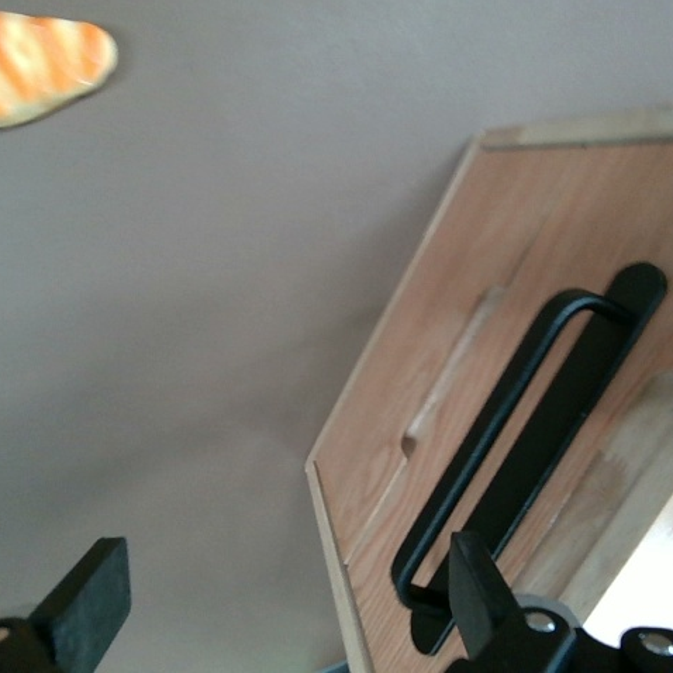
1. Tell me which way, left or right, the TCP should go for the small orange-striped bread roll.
Looks like left.
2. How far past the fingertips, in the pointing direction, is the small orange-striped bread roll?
9.2 inches or so.
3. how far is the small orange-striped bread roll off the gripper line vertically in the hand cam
Should be 7.8 inches up.
